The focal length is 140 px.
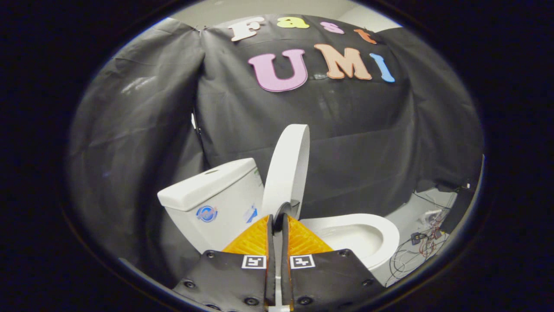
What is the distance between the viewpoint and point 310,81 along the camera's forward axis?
61.1 cm

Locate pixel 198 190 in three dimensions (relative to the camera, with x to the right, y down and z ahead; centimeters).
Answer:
(-16.1, 6.6, 24.3)

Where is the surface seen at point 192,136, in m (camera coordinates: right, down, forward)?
(-0.416, -0.137, 0.577)

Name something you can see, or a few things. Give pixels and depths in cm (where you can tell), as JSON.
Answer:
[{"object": "dark box", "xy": [454, 208]}, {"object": "white toilet lid", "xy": [288, 169]}, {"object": "tank", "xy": [216, 195], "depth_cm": 28.9}]

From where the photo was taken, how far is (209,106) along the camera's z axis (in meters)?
0.616

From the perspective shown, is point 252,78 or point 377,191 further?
point 377,191

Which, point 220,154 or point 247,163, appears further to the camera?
point 220,154

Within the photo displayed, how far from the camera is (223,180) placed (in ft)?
1.028

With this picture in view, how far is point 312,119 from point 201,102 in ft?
1.932

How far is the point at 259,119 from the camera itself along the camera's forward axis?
0.665m

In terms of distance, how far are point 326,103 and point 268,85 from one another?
1.042ft

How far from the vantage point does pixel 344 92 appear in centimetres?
62.2

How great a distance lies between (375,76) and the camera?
1.880 ft

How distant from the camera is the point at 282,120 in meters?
0.669

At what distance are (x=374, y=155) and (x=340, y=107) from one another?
1.265ft

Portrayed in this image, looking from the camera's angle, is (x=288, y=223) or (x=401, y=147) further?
(x=401, y=147)

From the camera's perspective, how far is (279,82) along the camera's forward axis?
61.6cm

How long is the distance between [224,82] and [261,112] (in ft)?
0.986
